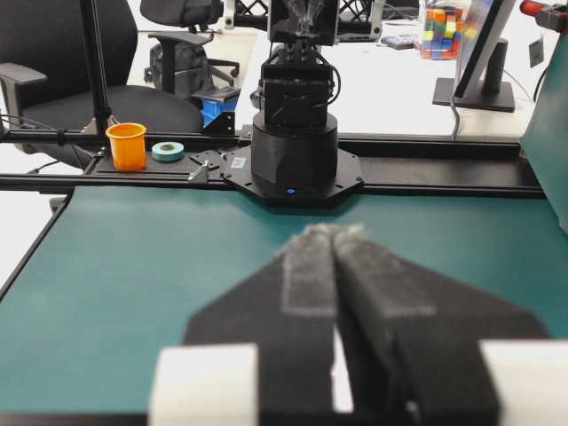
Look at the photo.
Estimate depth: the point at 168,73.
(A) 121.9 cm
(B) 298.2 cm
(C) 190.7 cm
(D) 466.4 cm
C

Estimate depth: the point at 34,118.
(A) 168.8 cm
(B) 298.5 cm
A

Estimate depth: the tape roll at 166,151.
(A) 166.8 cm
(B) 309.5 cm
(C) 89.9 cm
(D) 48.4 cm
C

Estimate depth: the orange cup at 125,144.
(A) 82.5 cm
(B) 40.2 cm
A

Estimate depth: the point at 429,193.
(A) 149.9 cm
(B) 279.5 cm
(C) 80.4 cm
C

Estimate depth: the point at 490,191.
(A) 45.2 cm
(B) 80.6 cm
B

